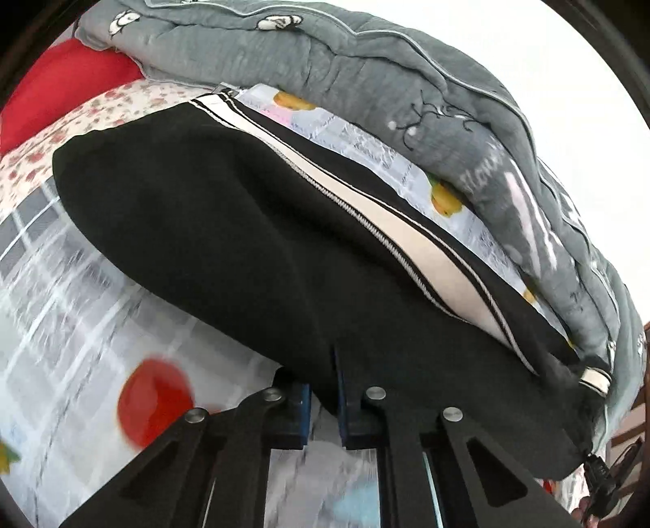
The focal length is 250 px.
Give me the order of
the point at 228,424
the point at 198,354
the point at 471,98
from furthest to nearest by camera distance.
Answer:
the point at 471,98 > the point at 198,354 > the point at 228,424

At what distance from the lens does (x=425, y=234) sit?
0.176 meters

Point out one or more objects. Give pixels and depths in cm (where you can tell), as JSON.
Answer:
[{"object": "grey quilt", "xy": [366, 77], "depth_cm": 25.7}, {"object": "bedsheet", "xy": [73, 325]}]

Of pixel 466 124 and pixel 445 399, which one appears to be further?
pixel 466 124

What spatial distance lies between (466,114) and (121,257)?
417 millimetres

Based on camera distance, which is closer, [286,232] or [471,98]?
[286,232]

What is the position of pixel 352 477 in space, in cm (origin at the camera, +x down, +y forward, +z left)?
(11.1, 10.9, -1.8)

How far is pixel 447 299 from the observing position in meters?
0.170

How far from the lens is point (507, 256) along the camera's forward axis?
12.14 inches

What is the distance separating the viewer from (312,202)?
157mm

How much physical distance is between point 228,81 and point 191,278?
31.8cm

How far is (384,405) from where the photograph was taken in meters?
0.069

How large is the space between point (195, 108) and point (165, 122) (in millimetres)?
37

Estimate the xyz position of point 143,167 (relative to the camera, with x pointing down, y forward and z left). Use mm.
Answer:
(-74, 120, 116)

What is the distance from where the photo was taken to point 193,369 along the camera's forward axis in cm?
10.9

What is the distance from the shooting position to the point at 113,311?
0.330 feet

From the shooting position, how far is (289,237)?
0.146 m

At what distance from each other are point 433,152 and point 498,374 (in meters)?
0.271
